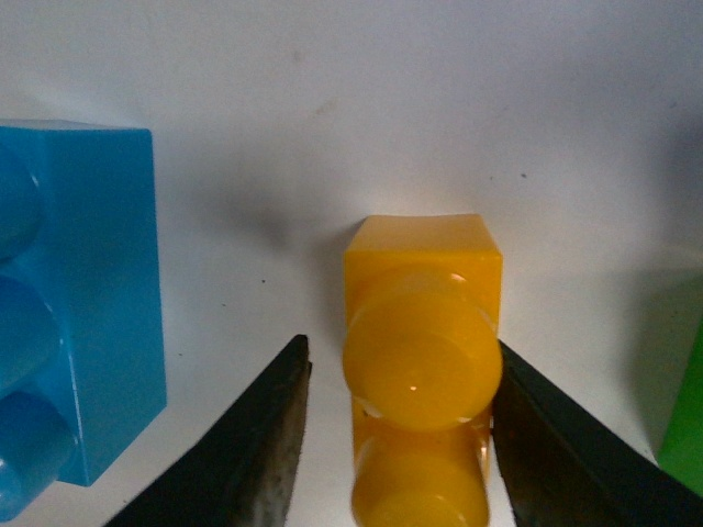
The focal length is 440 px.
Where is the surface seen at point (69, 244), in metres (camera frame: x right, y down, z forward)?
(-0.068, -0.006, 0.106)

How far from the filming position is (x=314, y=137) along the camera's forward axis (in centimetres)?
11.9

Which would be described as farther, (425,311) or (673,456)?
(673,456)

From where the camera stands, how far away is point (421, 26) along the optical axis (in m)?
0.106

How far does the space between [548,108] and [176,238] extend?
0.113 meters

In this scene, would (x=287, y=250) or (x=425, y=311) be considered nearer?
(x=425, y=311)

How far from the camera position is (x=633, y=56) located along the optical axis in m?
0.100

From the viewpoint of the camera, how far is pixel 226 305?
0.471 feet

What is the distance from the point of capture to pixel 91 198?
10.9 centimetres

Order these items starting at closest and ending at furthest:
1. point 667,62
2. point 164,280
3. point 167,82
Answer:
point 667,62
point 167,82
point 164,280

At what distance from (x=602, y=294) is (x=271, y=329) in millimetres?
98

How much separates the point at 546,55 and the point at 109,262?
0.405 feet

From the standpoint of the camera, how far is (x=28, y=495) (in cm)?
10.2

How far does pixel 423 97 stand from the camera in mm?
111

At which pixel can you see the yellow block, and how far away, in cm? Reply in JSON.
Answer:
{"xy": [424, 351], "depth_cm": 7.0}

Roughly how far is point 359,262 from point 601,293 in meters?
0.073

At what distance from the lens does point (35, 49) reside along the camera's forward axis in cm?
12.5

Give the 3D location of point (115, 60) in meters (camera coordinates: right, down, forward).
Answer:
(-0.067, -0.059, 0.123)
